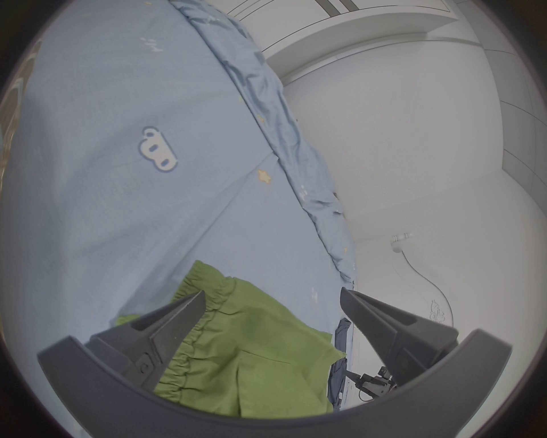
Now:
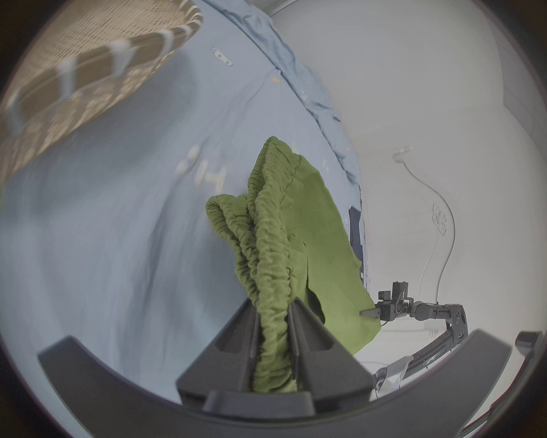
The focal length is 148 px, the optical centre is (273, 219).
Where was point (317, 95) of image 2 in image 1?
[320, 189]
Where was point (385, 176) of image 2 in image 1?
[381, 268]
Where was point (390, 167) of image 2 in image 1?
[388, 257]
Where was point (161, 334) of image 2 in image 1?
out of view
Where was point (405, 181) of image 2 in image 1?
[403, 274]
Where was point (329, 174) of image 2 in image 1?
[317, 303]
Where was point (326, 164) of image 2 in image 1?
[316, 289]
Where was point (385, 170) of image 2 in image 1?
[382, 261]
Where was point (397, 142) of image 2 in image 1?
[397, 227]
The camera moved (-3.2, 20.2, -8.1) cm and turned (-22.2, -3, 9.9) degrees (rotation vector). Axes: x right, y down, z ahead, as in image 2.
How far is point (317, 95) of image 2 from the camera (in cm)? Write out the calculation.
Same point in image 1: (320, 189)
Lens distortion: too large to triangulate
Estimated depth ≈ 47.7 cm
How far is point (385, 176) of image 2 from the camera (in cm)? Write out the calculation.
Same point in image 1: (381, 268)
Lens distortion: too large to triangulate
Estimated depth ≈ 101.6 cm
